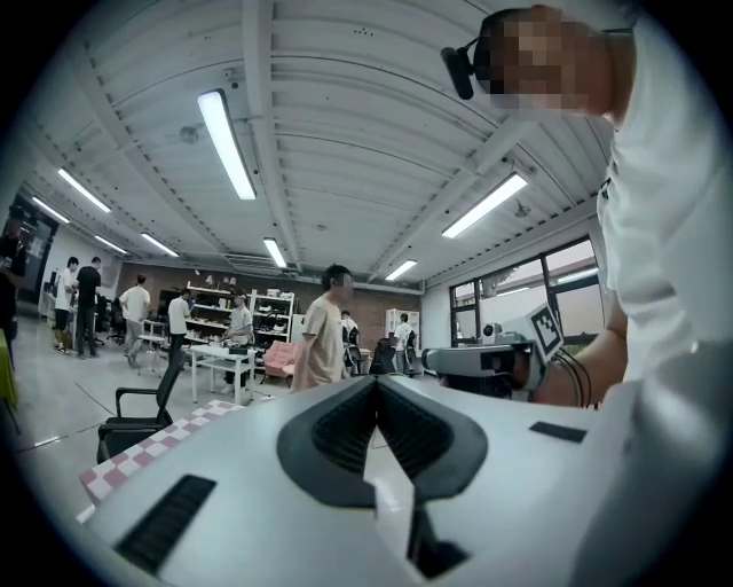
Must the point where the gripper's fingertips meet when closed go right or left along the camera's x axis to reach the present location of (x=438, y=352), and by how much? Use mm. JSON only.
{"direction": "right", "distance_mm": 69}

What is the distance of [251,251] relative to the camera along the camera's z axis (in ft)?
12.254

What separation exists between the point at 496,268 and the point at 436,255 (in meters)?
1.329

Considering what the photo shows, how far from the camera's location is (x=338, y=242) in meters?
3.317

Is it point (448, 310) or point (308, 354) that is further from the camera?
point (448, 310)

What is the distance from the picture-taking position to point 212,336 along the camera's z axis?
3.434 metres

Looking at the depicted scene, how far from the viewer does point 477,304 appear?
3.730 meters

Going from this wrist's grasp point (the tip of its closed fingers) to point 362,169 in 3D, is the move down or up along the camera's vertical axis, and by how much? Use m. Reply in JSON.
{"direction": "up", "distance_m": 1.399}

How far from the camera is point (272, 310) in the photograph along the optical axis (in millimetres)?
3930

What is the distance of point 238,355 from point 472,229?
12.962 ft

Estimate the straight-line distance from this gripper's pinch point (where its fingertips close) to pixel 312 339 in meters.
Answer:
1.034

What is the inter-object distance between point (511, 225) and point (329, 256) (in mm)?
3703

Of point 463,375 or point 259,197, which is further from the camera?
point 259,197

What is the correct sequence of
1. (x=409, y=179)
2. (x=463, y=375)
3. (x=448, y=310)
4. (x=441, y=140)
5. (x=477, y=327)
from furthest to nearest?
(x=448, y=310) → (x=477, y=327) → (x=409, y=179) → (x=441, y=140) → (x=463, y=375)

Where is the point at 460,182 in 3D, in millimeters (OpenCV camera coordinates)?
(958, -1145, 1503)

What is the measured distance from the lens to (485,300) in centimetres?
358.6

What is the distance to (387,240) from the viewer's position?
3157mm

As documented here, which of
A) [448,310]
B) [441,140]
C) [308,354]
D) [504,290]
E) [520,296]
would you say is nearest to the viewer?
[308,354]

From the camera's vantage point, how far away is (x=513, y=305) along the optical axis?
9.513 feet

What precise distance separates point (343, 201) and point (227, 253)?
10.695ft

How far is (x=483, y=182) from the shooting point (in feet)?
5.239

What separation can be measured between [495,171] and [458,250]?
2.020 m

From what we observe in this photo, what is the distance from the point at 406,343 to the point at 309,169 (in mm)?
3854

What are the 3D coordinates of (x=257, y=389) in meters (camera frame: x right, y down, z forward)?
(-2.004, 1.734, 2.547)

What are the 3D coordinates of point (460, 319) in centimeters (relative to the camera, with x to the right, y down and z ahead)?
(243.2, 70.8, 423.8)

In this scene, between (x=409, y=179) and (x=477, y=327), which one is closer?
(x=409, y=179)

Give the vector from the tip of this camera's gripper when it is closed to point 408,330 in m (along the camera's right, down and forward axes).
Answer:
(0.965, 0.894, 4.063)
